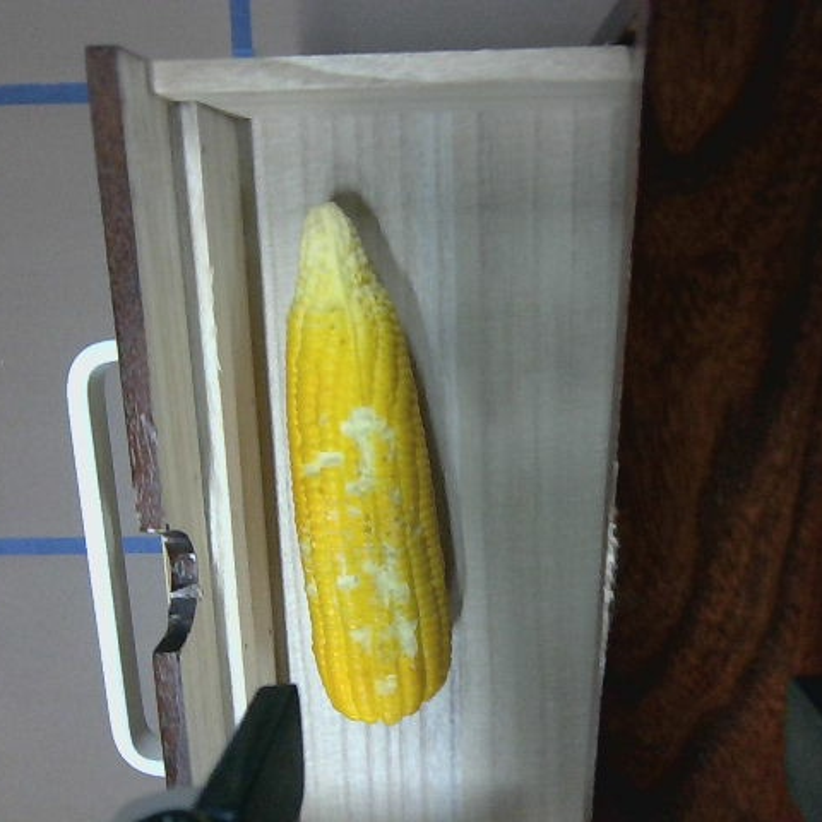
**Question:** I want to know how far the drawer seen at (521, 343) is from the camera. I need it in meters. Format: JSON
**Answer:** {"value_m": 0.288}

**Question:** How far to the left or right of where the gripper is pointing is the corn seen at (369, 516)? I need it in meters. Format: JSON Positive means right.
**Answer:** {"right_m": -0.047}

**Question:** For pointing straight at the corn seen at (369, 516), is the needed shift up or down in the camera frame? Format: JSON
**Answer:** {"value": "up"}

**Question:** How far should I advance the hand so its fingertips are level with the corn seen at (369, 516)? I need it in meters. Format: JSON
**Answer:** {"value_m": 0.092}

